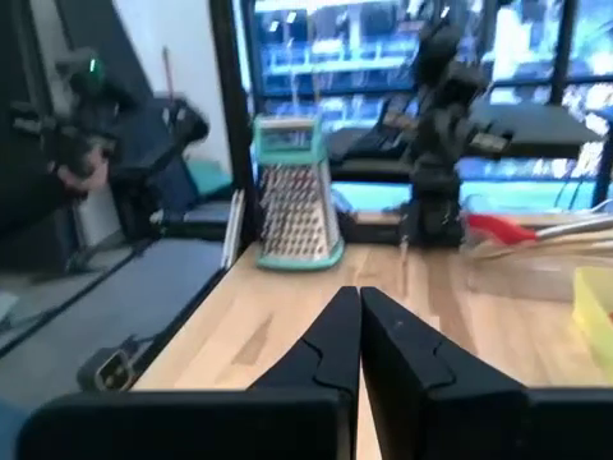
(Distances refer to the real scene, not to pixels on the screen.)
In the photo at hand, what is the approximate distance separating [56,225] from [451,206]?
2.596 m

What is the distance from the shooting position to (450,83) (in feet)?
1.764

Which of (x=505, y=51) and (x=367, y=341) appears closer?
(x=367, y=341)

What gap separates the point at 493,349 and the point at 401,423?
1.633ft

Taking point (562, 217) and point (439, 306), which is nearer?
point (439, 306)

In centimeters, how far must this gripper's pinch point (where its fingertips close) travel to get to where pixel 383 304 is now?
1.7

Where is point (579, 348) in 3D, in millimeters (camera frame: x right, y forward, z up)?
(336, 490, -146)

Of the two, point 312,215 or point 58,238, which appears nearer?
point 312,215

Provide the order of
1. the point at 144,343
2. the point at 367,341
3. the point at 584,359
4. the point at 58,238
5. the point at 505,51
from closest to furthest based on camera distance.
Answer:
the point at 367,341
the point at 584,359
the point at 144,343
the point at 58,238
the point at 505,51

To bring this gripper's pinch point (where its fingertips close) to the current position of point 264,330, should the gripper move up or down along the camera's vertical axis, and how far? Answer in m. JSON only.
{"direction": "down", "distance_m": 0.120}

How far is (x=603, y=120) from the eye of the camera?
2284 mm

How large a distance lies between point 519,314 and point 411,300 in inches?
5.83

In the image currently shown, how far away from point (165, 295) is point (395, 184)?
65.0 centimetres

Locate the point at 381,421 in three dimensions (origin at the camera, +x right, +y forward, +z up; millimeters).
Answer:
(15, 82, -38)

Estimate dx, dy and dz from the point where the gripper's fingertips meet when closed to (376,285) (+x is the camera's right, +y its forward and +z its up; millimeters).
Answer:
(97, 554, -71)

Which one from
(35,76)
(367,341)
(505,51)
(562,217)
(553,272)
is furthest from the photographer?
(505,51)

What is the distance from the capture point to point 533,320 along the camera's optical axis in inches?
21.51

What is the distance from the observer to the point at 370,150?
1.144 metres

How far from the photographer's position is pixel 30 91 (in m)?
2.210

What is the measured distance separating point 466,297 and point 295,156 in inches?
13.33

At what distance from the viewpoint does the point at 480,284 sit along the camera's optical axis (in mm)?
640

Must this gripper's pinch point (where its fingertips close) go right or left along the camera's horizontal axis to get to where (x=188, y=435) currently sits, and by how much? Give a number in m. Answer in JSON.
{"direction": "left", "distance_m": 0.026}

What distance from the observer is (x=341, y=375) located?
0.062 m

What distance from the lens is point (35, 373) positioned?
1.824m

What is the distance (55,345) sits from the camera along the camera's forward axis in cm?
199.2

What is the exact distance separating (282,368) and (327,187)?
2.088ft

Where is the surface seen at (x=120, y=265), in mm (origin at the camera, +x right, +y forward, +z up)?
(-1220, 2772, -231)
